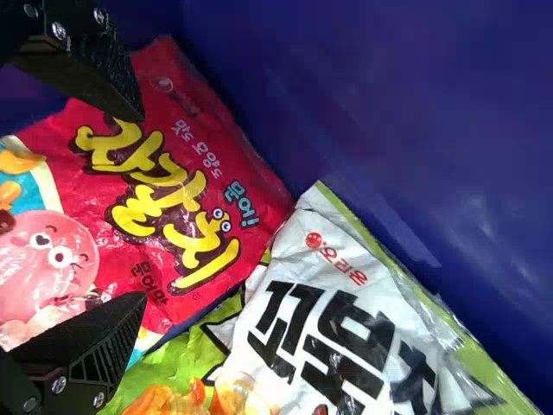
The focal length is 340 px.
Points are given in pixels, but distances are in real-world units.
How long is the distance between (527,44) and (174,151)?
0.568 ft

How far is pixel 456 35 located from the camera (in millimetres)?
118

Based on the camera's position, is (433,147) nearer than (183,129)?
Yes

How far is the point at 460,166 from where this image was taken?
144mm

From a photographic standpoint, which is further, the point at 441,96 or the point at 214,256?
the point at 214,256

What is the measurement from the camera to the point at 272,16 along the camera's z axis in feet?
0.58

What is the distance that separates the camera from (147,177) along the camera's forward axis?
195 mm

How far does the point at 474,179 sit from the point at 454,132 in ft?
0.07

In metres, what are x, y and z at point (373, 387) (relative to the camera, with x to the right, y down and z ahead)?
(0.043, 0.085, 0.157)

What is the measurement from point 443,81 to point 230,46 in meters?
0.14

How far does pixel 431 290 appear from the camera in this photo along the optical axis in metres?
0.20

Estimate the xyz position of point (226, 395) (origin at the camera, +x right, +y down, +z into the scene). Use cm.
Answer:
(-3.0, 10.5, 18.7)

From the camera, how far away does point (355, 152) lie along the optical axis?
0.19m

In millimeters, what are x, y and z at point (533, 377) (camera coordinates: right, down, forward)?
(134, 92, 180)

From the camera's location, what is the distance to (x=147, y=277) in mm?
194

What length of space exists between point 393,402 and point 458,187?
102 millimetres

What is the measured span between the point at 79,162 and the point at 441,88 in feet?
0.62

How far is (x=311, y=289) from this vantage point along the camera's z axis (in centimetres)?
18.8

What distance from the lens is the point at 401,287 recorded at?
0.18 meters

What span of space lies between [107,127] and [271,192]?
0.11m
